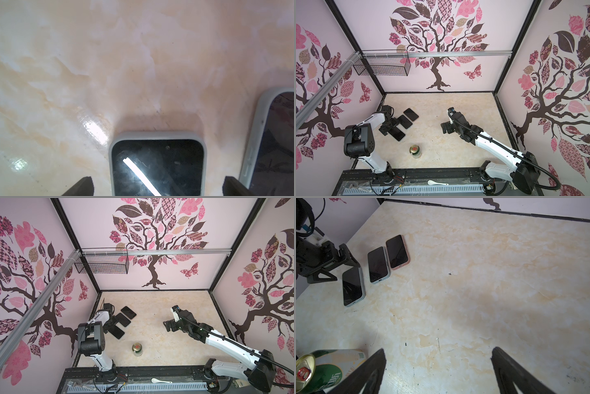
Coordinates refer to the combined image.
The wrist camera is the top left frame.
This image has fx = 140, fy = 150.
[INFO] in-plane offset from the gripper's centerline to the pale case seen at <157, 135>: Right 0.0 centimeters / up 2.1 centimeters.
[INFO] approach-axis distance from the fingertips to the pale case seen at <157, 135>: 2.5 centimeters.
